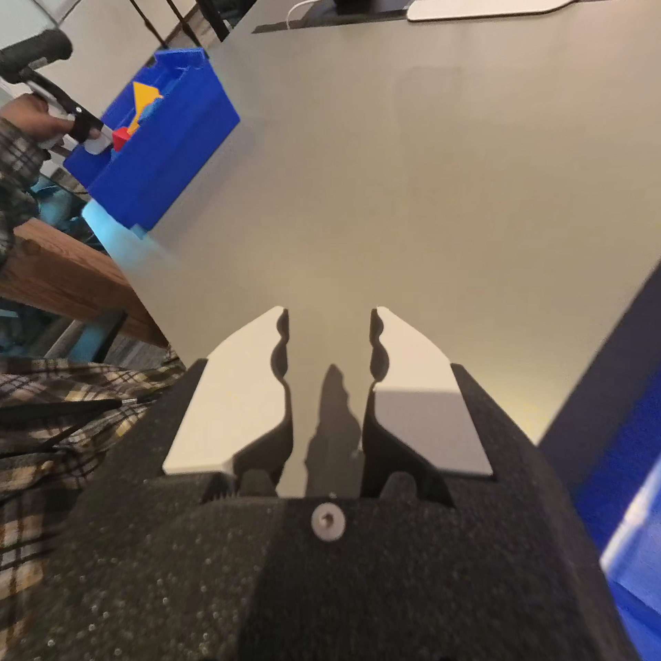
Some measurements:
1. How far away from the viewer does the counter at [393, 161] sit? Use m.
0.321 metres
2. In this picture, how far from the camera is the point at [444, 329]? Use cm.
23.1 centimetres
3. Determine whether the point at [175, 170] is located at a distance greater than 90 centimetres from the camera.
no
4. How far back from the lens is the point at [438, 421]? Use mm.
72 millimetres
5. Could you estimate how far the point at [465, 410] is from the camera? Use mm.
76 millimetres
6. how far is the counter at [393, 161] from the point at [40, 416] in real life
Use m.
0.474 metres
